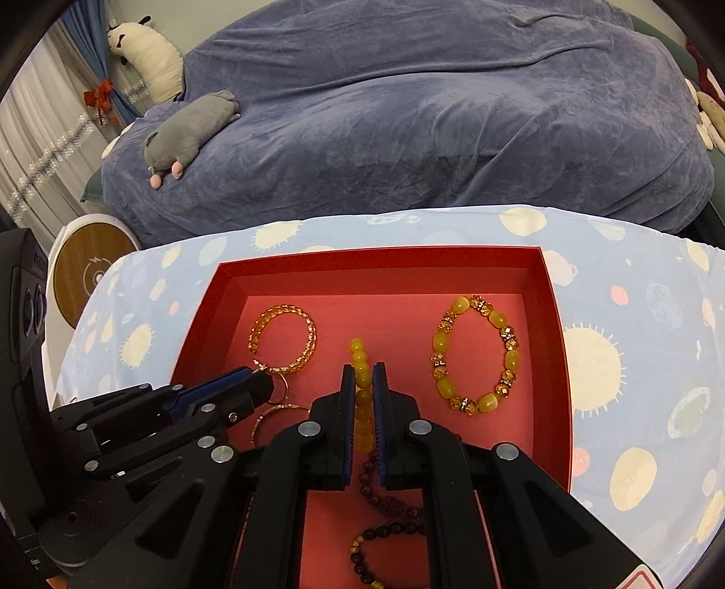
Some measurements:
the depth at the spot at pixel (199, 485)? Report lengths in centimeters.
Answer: It's 5.3 cm away.
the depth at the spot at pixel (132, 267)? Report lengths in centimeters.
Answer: It's 37.7 cm away.
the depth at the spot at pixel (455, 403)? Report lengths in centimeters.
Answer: It's 15.5 cm away.
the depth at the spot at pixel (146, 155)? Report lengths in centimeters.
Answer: It's 65.9 cm away.
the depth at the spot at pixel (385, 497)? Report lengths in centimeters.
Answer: It's 13.5 cm away.
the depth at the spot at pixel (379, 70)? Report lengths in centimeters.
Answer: It's 69.7 cm away.
